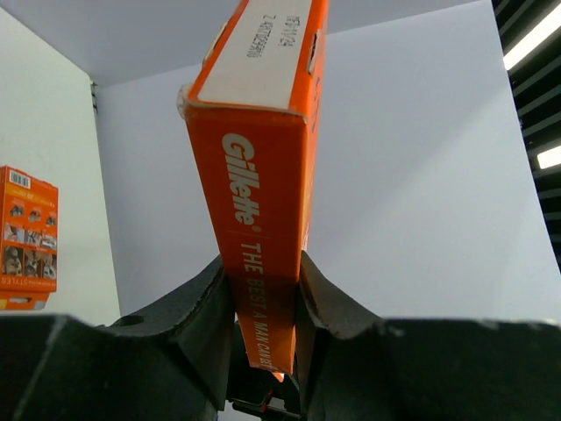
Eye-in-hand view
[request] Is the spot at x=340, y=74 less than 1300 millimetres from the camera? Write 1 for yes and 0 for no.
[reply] 1
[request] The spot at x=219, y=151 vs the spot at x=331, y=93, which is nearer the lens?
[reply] The spot at x=219, y=151.
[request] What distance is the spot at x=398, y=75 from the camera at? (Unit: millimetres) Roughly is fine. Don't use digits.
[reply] Seven hundred seventy-six millimetres.
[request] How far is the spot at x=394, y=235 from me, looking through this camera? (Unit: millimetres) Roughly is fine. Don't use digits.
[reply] Seven hundred fifty-three millimetres.
